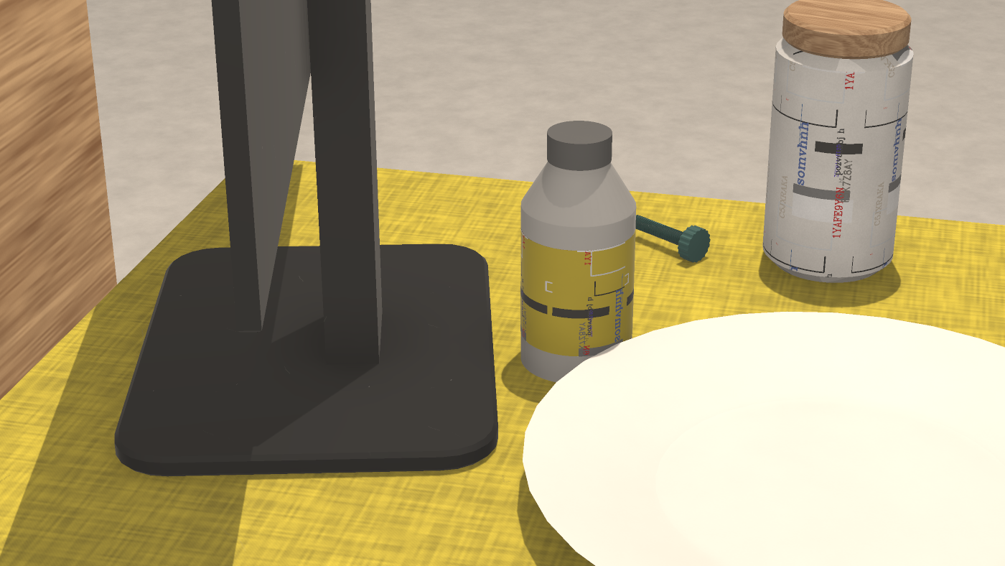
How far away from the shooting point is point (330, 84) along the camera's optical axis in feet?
2.566

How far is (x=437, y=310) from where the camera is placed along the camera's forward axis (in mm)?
893

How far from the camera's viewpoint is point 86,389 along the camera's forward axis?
842 mm

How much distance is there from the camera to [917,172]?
3223 mm

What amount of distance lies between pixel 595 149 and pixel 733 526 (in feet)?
0.609

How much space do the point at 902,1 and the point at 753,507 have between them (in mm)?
3607

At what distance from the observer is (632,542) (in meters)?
0.704

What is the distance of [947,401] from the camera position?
81.2 centimetres

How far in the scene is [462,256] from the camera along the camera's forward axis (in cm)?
95.2

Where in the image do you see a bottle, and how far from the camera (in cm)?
(576,253), 81.5 cm

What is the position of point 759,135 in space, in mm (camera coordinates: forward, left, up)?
(3394, -490, 281)

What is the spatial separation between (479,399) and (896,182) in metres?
0.267

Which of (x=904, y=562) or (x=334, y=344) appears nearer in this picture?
(x=904, y=562)

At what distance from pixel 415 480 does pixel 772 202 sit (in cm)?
28.2

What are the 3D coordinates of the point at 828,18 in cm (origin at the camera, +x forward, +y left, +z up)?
(90.0, -16.4, 13.3)

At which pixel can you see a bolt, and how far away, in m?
(685, 240), 0.958 m

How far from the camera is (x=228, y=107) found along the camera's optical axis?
53.9 cm

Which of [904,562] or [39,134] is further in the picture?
[39,134]

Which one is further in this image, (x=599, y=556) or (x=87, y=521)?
(x=87, y=521)
